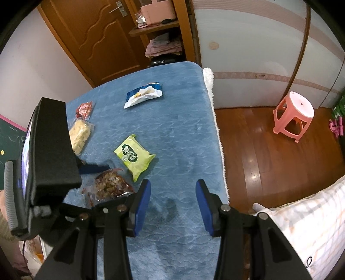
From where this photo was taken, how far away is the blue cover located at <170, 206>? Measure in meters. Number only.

0.161

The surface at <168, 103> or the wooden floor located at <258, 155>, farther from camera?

wooden floor located at <258, 155>

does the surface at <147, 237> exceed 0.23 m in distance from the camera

No

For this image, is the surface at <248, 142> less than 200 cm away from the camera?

Yes

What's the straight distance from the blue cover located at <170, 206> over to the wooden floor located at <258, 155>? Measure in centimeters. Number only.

87.4

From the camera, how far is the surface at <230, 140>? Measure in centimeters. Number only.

88.3

